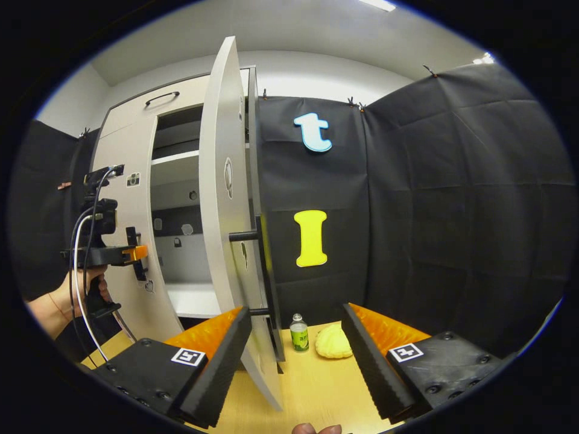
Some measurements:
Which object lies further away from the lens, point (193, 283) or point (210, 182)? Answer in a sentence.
The farther one is point (193, 283).
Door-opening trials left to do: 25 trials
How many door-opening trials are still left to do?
25 trials
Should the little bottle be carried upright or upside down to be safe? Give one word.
Upright
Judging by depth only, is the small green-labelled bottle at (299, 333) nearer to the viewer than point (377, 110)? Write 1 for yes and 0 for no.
1
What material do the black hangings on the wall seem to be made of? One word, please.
Fabric
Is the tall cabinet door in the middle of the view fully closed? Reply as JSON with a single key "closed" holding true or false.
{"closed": false}
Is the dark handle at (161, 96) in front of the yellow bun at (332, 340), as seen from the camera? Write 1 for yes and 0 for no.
1
